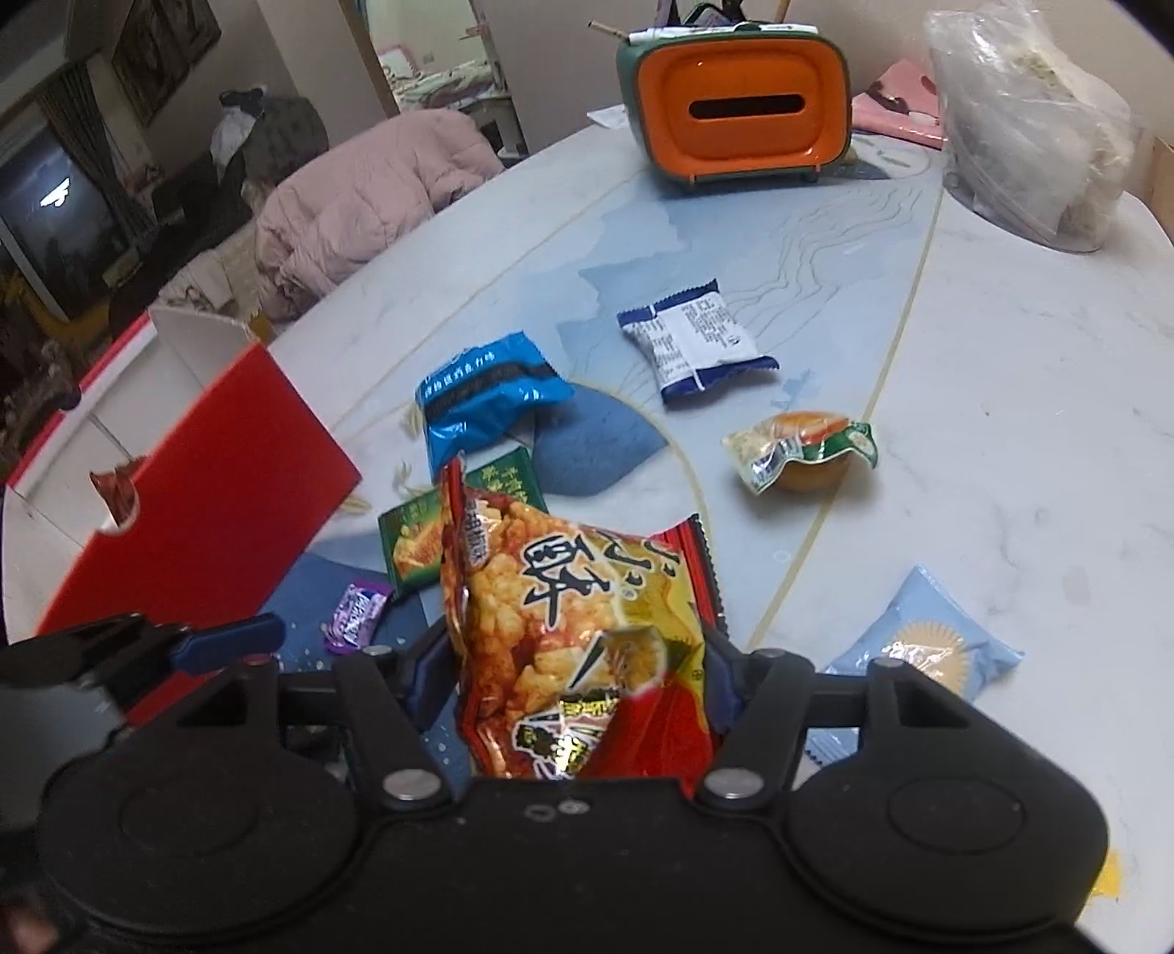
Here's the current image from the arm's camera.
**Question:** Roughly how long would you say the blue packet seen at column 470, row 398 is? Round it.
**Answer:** 0.07 metres.

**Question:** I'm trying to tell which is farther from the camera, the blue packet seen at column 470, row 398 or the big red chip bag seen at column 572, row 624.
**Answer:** The blue packet.

